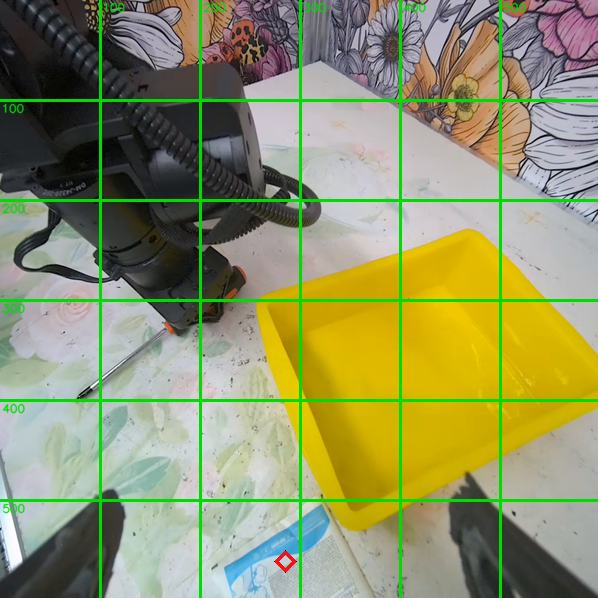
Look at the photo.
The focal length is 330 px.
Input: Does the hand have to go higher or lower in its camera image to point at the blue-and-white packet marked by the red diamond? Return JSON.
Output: {"estimate": "down"}
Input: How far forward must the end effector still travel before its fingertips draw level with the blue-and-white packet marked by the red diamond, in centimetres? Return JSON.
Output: {"estimate_cm": 8.4}
